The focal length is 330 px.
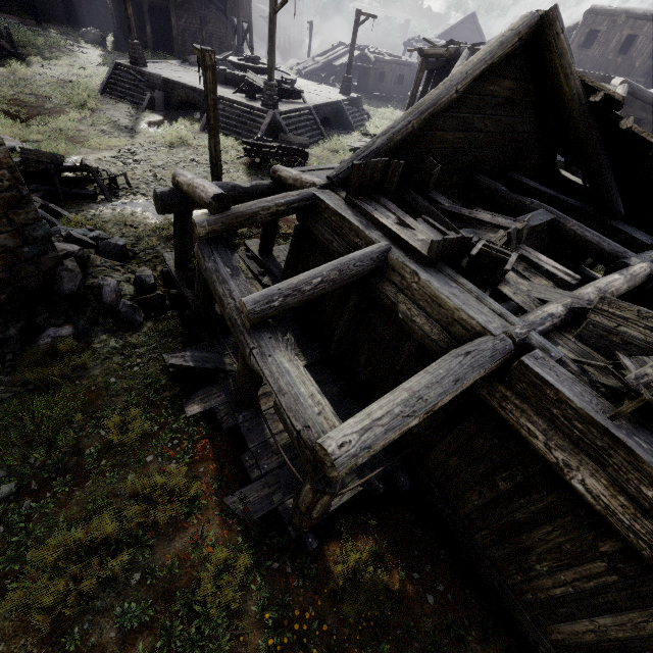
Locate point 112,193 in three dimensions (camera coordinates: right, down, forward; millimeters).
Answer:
(-7728, -4814, 11805)

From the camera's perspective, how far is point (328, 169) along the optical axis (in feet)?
28.1

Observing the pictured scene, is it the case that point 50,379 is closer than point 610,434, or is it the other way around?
point 610,434

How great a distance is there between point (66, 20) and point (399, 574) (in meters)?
56.4

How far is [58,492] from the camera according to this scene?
15.0 feet

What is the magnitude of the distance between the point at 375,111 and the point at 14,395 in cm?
3352

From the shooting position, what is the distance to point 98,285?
24.2 ft

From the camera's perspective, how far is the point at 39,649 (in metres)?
3.45

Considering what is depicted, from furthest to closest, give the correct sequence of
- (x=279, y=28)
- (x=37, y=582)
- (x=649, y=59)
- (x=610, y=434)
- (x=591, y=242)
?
(x=279, y=28) > (x=649, y=59) > (x=591, y=242) > (x=37, y=582) > (x=610, y=434)

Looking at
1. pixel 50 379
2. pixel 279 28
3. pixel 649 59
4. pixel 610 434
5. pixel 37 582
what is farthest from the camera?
pixel 279 28

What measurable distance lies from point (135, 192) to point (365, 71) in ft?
109

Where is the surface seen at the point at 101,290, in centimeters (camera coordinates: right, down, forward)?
(-504, -81, 731)

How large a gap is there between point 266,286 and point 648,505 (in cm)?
790

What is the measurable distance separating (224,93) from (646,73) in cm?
2644

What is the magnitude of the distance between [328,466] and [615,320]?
13.1 feet

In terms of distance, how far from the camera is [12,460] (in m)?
4.56

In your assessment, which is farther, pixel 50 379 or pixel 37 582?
pixel 50 379

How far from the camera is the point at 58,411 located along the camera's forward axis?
5.25 m

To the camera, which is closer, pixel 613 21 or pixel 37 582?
pixel 37 582

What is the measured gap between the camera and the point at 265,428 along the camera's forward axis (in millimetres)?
5926

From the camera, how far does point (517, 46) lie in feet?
21.6

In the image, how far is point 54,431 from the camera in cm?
520

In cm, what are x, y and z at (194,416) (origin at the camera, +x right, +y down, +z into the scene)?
(-240, 164, 592)
